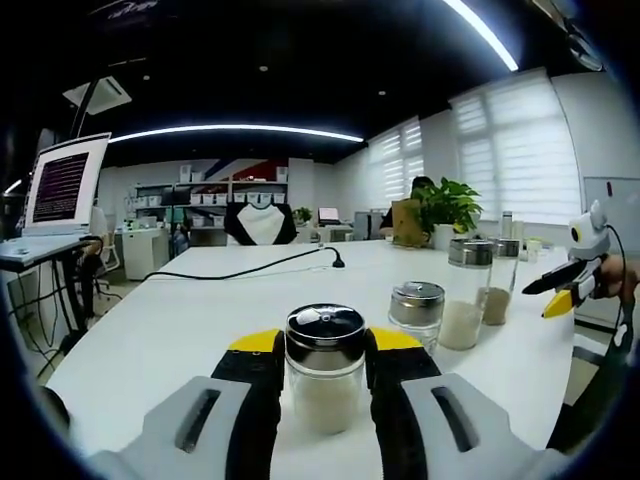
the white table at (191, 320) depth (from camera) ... 239mm
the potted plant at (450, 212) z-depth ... 874mm
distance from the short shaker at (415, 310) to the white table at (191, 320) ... 287mm
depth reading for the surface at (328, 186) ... 5486mm
